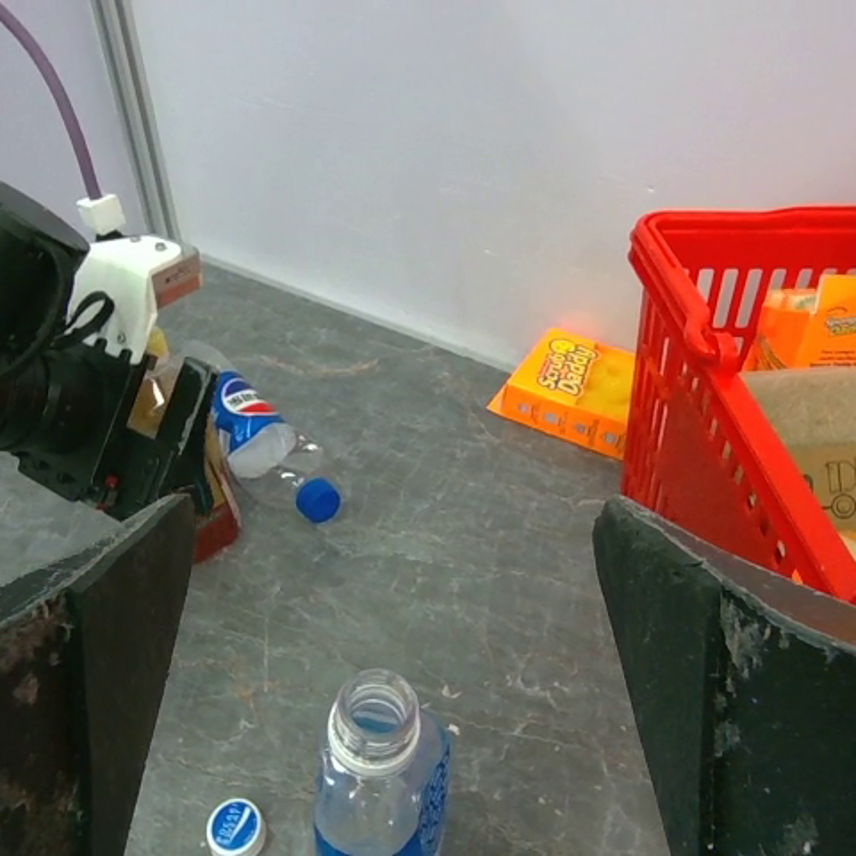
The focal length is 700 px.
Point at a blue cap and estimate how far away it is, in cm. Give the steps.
Position in the image: (318, 498)
Opposite edges: (303, 485), (334, 516)
Apparent span = sqrt((334 - 303)^2 + (516 - 485)^2) = 44 px
Physical span ≈ 3.4 cm
Depth = focal length * physical span / apparent span = 700 * 3.4 / 44 = 54.1 cm
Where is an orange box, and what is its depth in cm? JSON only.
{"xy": [571, 391], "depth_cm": 61.8}
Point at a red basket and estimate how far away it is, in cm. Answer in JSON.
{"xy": [710, 464], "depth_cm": 35.4}
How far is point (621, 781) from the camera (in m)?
0.406
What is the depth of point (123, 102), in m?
0.812
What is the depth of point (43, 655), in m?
0.087
